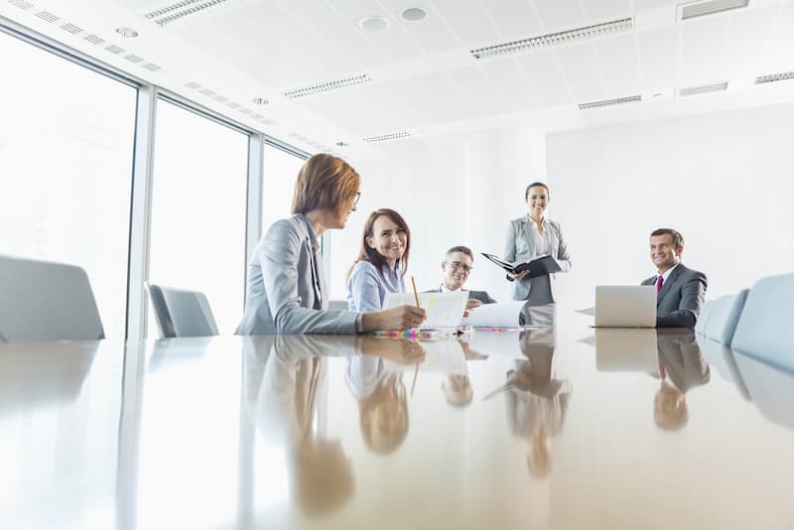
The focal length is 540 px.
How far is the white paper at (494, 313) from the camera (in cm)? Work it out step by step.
Endpoints: (464, 318), (523, 318)
Actual size ≈ 21.6 cm
Apparent size = 523 - 464 = 59 px
Depth = focal length × actual size / apparent size = 540 × 21.6 / 59 = 197.7 cm
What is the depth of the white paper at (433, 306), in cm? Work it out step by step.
Endpoints: (382, 309), (466, 306)
Actual size ≈ 25.2 cm
Apparent size = √((466 - 382)² + (309 - 306)²) = 84 px
Depth = focal length × actual size / apparent size = 540 × 25.2 / 84 = 162.0 cm
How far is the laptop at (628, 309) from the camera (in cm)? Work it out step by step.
Endpoints: (594, 306), (656, 306)
Actual size ≈ 25.9 cm
Apparent size = 656 - 594 = 62 px
Depth = focal length × actual size / apparent size = 540 × 25.9 / 62 = 225.6 cm
